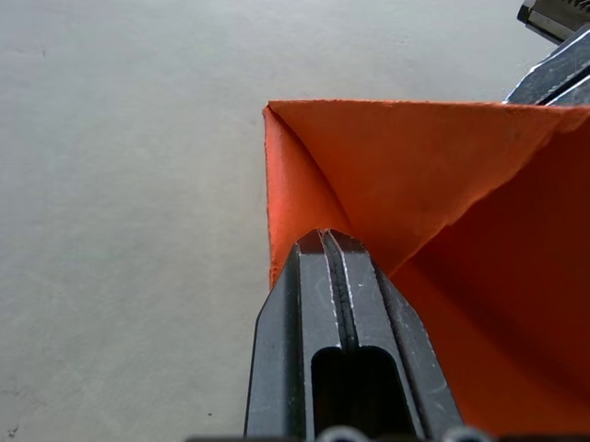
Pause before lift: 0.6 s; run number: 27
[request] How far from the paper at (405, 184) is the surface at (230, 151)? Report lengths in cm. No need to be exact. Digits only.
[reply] 6
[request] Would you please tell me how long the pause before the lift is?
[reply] The pause before the lift is 0.6 s.
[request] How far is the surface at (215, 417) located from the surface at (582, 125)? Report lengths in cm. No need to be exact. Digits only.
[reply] 9
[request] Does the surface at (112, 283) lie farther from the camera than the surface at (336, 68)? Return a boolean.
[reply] False
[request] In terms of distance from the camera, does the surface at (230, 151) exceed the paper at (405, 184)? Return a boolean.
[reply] True
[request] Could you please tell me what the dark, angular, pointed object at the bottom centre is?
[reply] A robot gripper finger
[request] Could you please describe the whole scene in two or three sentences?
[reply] A bright orange, folded, thin-walled item that looks like paper or card sits on a plain grey surface. A dark gripper finger reaches up from the bottom of the view in front of it, and more dark gripper parts are visible at the upper right.
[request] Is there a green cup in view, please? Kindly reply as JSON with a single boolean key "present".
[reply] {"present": false}
